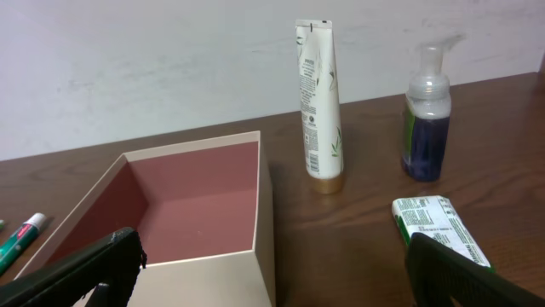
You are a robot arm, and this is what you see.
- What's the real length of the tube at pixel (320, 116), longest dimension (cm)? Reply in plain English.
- 20.7cm end to end.
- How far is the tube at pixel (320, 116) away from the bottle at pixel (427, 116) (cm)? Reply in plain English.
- I get 11.9cm.
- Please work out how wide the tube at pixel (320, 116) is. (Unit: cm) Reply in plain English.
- I'd say 4.2cm.
